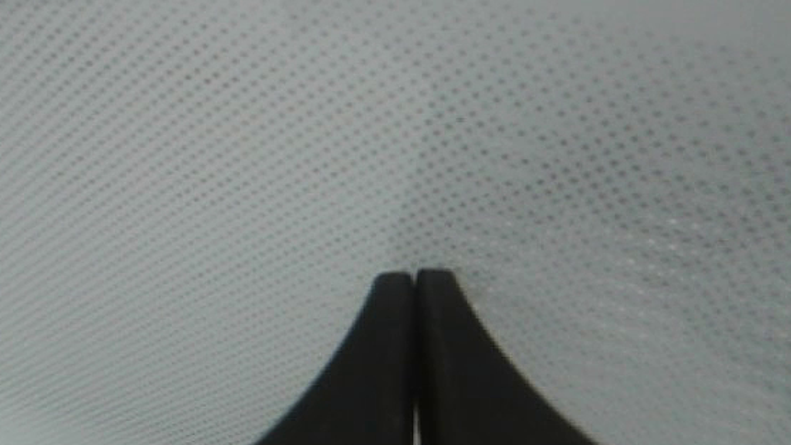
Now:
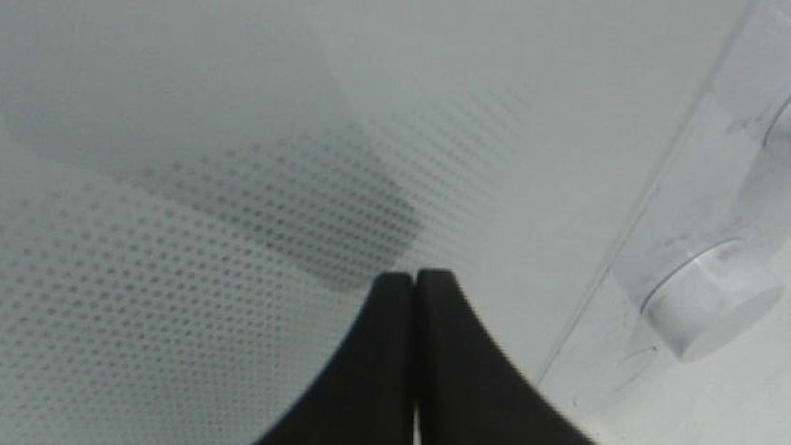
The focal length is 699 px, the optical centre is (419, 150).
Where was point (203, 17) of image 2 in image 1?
out of view
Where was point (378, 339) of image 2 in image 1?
on the gripper
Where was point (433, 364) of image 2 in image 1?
on the gripper
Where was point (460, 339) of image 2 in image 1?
on the gripper
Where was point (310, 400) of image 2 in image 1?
on the gripper
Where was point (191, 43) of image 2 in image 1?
out of view
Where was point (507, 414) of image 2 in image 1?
on the gripper
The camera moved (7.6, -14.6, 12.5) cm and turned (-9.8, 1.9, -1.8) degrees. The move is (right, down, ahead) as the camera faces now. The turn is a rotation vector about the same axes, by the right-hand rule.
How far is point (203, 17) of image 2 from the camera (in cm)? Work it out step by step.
Match in image 1: out of view, so can't triangulate
Depth by eye ≈ 8.1 cm
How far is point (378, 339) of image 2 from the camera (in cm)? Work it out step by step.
Match in image 1: it moves with the camera, so can't triangulate
Depth by eye ≈ 9.3 cm
